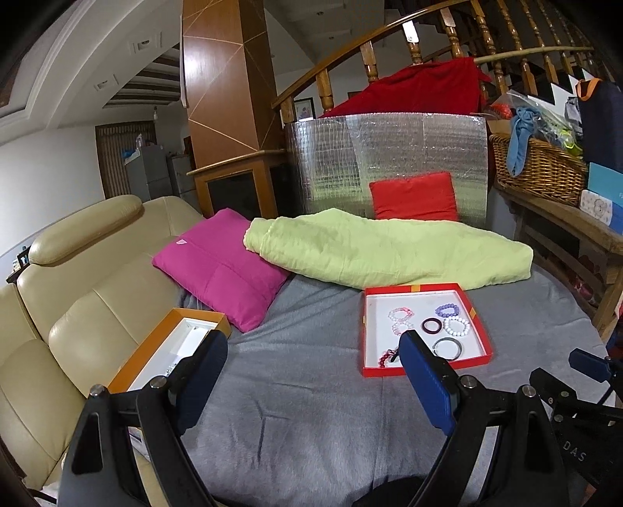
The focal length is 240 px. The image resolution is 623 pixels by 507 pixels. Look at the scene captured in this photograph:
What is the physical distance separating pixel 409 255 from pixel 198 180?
3.411ft

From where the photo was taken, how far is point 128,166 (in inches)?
126.75

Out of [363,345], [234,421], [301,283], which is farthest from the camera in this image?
[301,283]

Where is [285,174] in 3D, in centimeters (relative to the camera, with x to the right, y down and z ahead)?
(-13.4, -48.6, 117.6)

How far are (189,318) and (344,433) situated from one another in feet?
1.67

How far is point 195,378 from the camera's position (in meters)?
0.08

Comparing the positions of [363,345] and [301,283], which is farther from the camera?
[301,283]

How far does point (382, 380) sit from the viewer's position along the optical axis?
0.40 metres

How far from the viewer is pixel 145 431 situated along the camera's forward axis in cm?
4.5

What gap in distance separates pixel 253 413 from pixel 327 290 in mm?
404

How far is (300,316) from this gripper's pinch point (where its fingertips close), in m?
0.48

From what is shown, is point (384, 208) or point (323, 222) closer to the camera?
point (323, 222)

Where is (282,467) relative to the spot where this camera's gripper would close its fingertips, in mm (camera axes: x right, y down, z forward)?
(-46, 285, 152)

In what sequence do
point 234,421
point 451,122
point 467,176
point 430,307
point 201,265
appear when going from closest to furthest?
point 234,421
point 430,307
point 201,265
point 451,122
point 467,176

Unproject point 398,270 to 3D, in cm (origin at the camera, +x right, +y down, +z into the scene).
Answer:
(23.7, 0.9, 62.1)

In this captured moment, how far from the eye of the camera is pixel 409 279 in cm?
62.1

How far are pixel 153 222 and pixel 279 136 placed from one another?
771 mm

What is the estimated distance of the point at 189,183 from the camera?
4.16 m

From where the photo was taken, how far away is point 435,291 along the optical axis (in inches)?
23.17

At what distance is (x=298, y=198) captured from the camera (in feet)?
4.04

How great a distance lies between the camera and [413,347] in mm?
97

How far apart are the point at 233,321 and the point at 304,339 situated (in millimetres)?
198

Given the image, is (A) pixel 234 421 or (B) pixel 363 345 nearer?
(A) pixel 234 421

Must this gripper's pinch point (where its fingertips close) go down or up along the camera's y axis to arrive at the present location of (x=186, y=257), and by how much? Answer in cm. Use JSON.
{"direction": "up", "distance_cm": 6.4}

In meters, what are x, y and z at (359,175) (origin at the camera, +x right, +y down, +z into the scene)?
(0.237, -0.454, 1.106)

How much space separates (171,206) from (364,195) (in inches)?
37.45

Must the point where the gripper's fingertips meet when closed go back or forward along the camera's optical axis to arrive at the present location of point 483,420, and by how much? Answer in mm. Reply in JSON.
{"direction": "back", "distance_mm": 82}
